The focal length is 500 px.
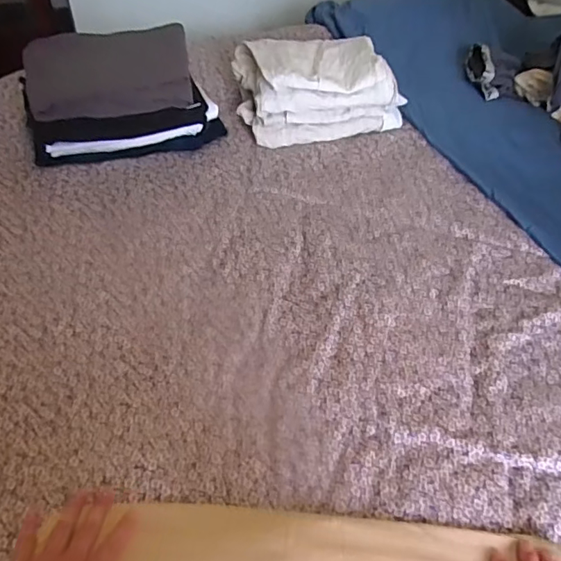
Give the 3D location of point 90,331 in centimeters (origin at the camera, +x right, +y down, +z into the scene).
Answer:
(-23.9, 6.4, 63.2)

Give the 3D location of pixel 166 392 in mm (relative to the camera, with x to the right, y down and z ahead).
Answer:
(-134, 132, 591)

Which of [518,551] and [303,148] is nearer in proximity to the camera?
[518,551]

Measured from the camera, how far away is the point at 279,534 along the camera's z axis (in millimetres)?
491

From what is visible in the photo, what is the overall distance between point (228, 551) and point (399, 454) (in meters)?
0.209

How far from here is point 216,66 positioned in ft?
3.394

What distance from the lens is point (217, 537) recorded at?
0.492 m

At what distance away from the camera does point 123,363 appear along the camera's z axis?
0.610 metres

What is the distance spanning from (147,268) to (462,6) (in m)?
0.974

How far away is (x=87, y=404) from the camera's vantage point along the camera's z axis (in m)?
0.575

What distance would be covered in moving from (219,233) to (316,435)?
0.336 meters

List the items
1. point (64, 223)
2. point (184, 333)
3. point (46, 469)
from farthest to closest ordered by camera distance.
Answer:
point (64, 223)
point (184, 333)
point (46, 469)

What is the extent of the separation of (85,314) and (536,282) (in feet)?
2.067

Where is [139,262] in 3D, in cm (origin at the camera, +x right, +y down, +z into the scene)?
(-19.8, -2.5, 70.5)

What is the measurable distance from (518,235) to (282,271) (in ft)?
1.233

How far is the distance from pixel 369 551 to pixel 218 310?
333mm

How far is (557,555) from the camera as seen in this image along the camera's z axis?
48.9 centimetres

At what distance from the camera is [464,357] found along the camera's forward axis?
2.122 ft

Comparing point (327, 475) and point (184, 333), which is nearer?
point (327, 475)

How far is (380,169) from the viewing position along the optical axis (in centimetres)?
86.3

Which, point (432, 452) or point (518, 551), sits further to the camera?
point (432, 452)

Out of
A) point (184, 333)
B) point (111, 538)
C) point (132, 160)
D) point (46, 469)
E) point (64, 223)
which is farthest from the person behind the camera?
point (132, 160)

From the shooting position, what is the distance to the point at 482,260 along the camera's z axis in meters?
0.754
